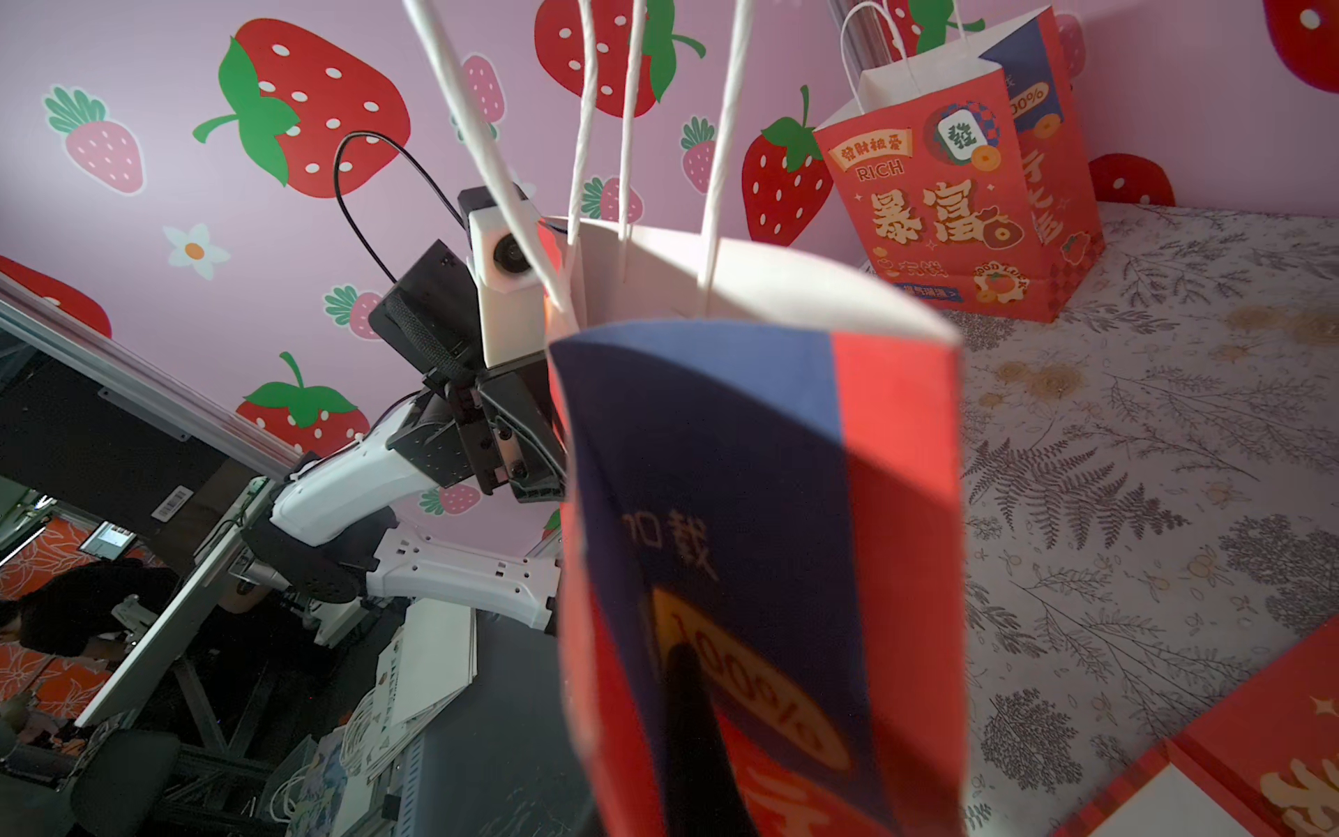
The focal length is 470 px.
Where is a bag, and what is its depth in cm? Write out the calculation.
Position in the image: (955, 152)
Opposite edges: (927, 53), (1012, 316)
Span in pixels = √((1012 - 927)² + (316 - 53)²) = 276 px
Physical span ≈ 28.6 cm
Distance = focal length · physical span / span in pixels = 470 · 28.6 / 276 = 48.7 cm
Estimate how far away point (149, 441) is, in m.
0.702
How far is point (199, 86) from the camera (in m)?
0.523
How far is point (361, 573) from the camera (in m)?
0.480
